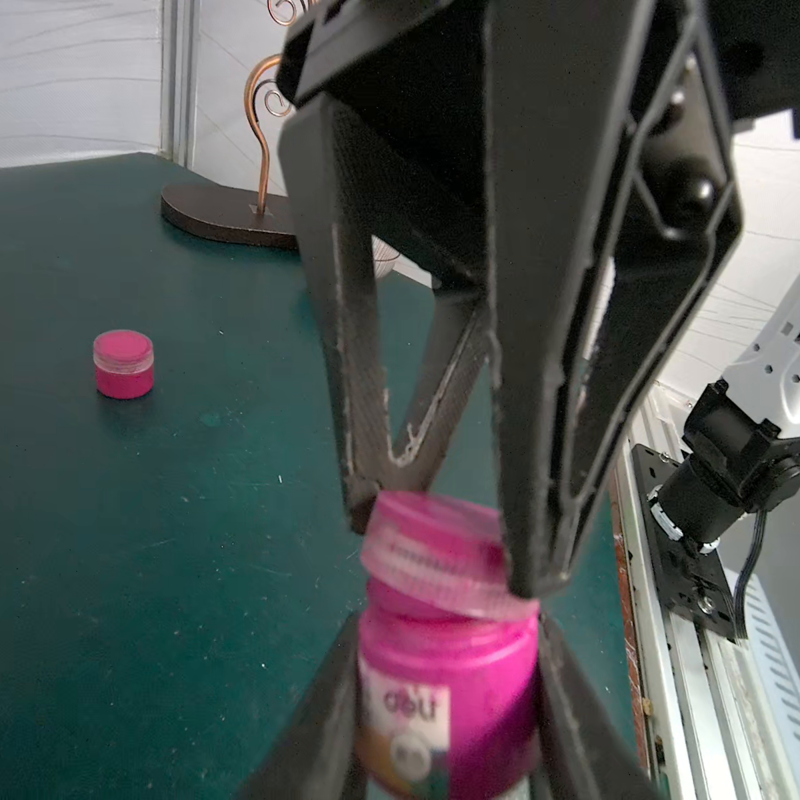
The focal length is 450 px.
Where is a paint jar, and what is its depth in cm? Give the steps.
Position in the image: (445, 682)
Endpoints: (359, 645), (538, 646)
Apparent size = √((538 − 359)² + (646 − 645)²) = 179 px
True size ≈ 2.9 cm
Distance from the camera = focal length × true size ÷ apparent size = 450 × 2.9 ÷ 179 = 7.3 cm
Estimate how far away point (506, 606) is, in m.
0.07
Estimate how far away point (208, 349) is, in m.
0.38
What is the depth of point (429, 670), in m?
0.07
